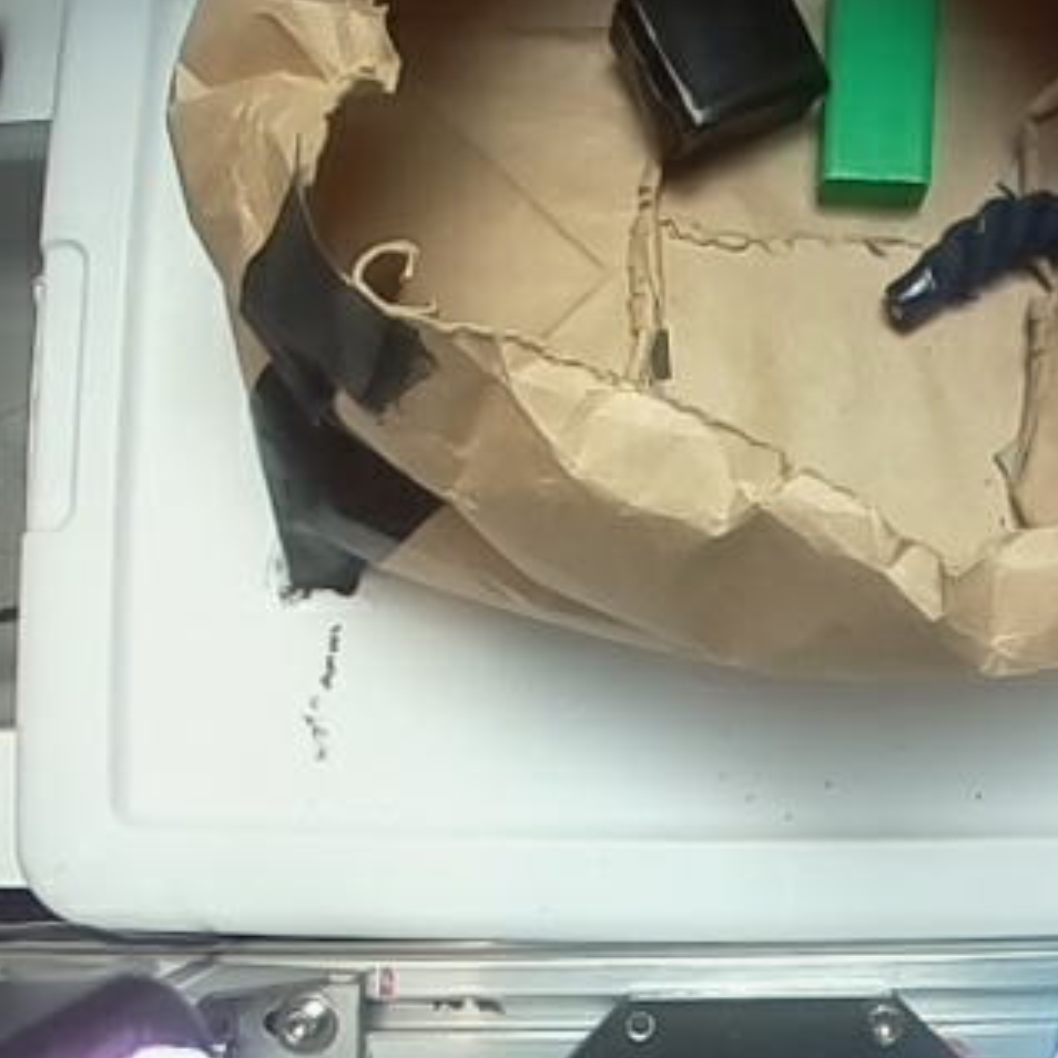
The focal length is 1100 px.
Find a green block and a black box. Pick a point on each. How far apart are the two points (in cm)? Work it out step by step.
Green block: at (880, 78), depth ~ 28.9 cm
Black box: at (723, 51), depth ~ 27.8 cm
Difference across the image ~ 4.3 cm
Depth difference = 28.9 - 27.8 = 1.1 cm
Total distance = sqrt(difference across the image**2 + depth difference**2) = sqrt(4.3**2 + 1.1**2) = 4.4 cm
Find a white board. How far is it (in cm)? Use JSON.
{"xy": [763, 770], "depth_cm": 28.7}
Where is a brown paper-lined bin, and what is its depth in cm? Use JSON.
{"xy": [600, 457], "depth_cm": 17.6}
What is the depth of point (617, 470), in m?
0.176
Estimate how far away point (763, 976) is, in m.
0.284
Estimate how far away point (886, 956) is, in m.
0.284
